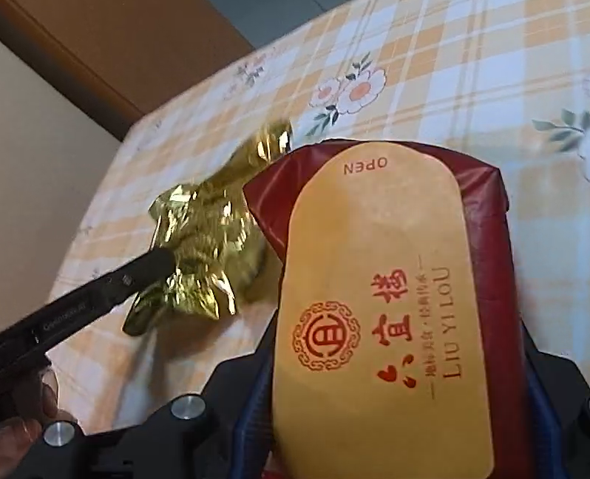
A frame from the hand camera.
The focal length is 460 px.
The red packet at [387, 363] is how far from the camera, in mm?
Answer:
88 millimeters
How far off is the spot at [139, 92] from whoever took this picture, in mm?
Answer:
856 millimeters
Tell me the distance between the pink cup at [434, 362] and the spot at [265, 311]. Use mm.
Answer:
Not visible
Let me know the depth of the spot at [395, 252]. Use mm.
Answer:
97 millimeters
